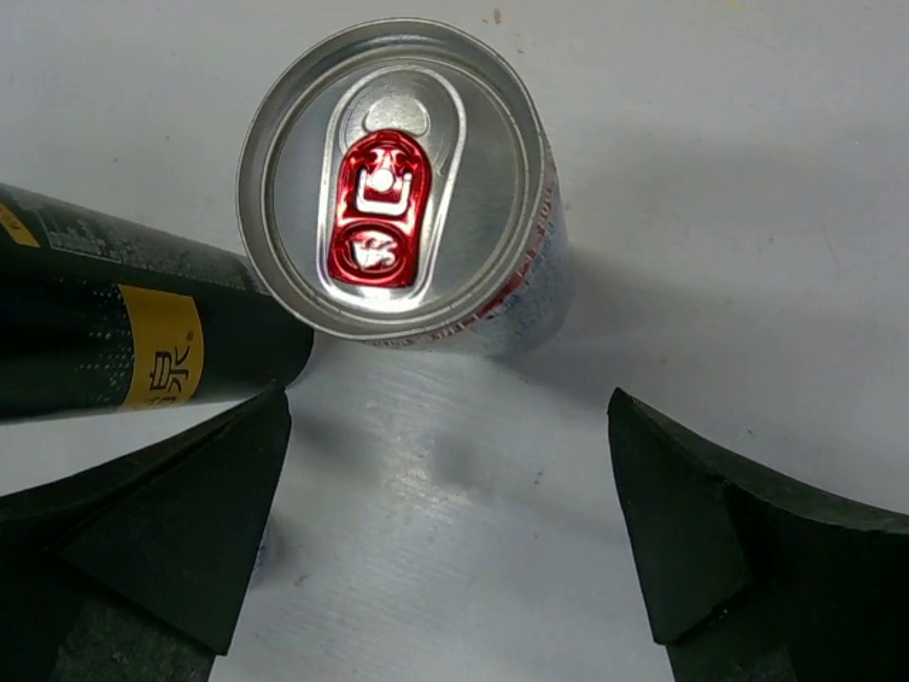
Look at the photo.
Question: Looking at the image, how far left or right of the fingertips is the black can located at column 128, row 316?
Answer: left: 3.0 in

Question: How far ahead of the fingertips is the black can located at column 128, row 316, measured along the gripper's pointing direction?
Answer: 0.3 in

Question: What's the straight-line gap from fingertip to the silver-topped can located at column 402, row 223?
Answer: 2.9 in

